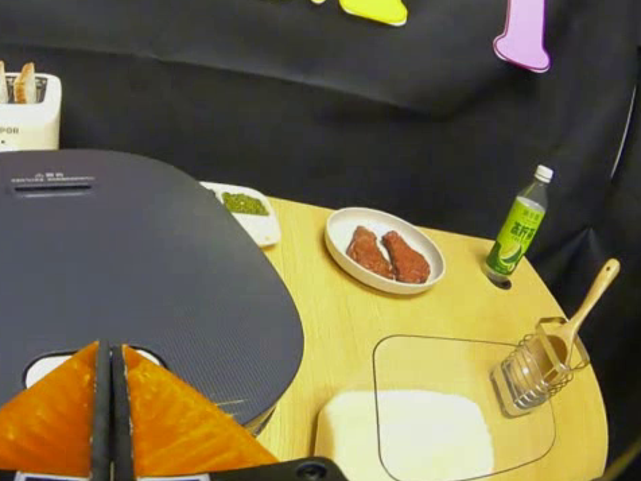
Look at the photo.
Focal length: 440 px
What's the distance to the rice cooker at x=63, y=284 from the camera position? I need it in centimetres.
17 centimetres
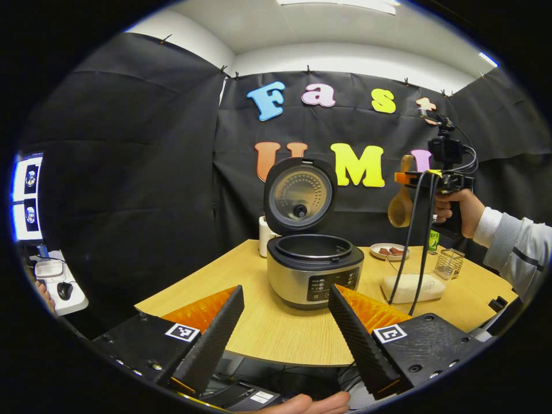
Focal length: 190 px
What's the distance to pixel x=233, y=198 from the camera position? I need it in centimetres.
103 centimetres
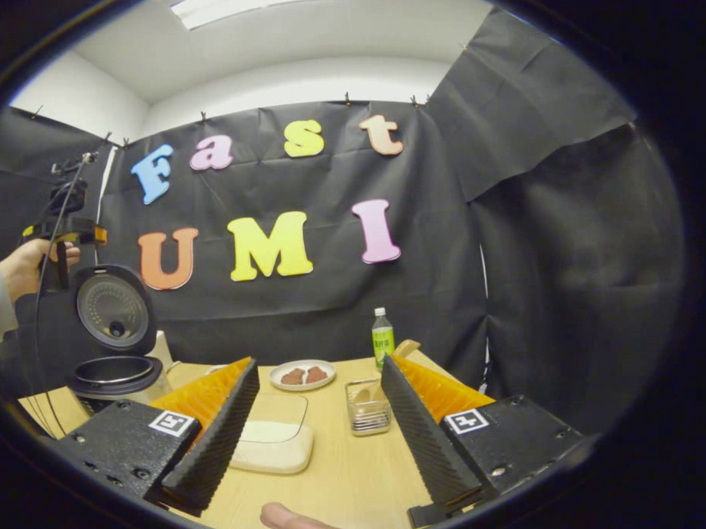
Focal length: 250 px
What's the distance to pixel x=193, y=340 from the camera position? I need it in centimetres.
86 centimetres
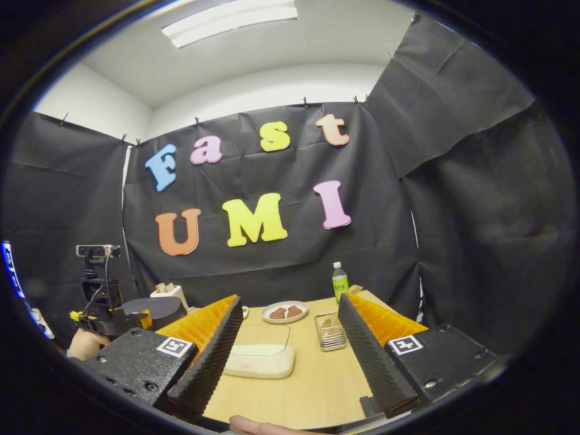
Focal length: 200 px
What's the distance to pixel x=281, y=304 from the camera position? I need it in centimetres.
82 centimetres
